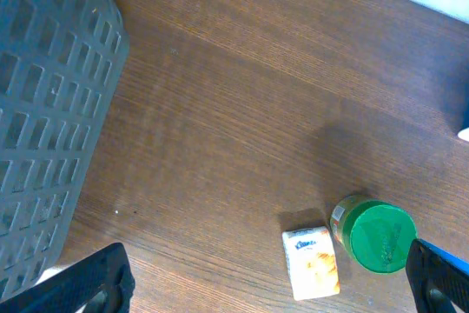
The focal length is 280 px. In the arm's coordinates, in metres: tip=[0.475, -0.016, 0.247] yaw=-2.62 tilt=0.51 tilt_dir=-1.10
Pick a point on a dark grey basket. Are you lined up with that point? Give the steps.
Dark grey basket: pixel (59, 38)
Where the gripper would land: (263, 196)
Gap right in the image ≈ -0.161 m
Gap up in the image ≈ 0.132 m
Image right, in the arm's axes = (cos(yaw), sin(yaw)) = (cos(-2.62), sin(-2.62)) = (-0.867, -0.498)
Image up, in the arm's axes = (-sin(yaw), cos(yaw)) = (0.498, -0.867)
Move = gap right · image right + gap up · image up = -0.161 · (-0.867, -0.498) + 0.132 · (0.498, -0.867) = (0.205, -0.034) m
New position = tip + move = (0.475, -0.016) + (0.205, -0.034) = (0.680, -0.050) m
Distance to move = √(0.205² + (-0.034)²) = 0.208 m
Lined up (within 0.02 m)? 0.208 ≥ 0.02, so no
